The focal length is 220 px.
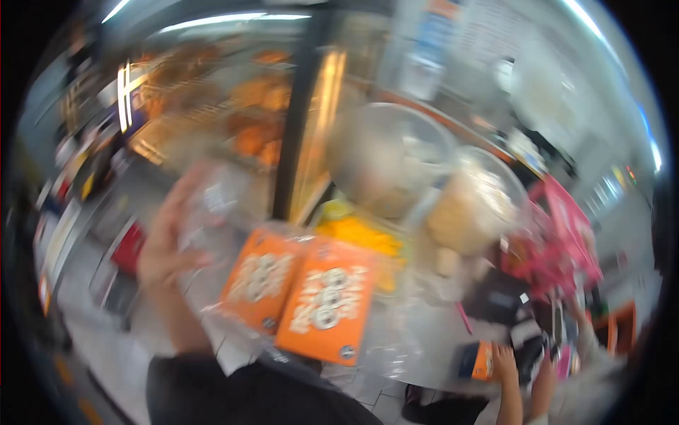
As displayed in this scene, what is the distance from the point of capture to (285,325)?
0.261m

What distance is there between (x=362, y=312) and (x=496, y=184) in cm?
58.7

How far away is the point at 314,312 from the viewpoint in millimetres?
276

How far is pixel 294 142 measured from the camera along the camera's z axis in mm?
311

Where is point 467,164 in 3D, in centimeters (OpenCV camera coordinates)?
(38.7, -16.1, 54.2)

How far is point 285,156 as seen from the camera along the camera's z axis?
1.073ft

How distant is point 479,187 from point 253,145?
0.634m

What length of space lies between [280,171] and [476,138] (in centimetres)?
143.6

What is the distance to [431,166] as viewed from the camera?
587 mm

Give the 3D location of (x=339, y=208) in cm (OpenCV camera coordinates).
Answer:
(1.2, -3.2, 60.8)

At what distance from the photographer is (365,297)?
29.8cm

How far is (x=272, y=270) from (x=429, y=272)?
414mm

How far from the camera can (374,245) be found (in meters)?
0.548

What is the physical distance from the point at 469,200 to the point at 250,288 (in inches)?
23.81

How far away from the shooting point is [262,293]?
332 millimetres

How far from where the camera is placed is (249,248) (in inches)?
14.58

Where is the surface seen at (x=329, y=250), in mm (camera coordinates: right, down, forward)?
(-10, 47, 329)

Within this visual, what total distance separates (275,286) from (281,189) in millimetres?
166
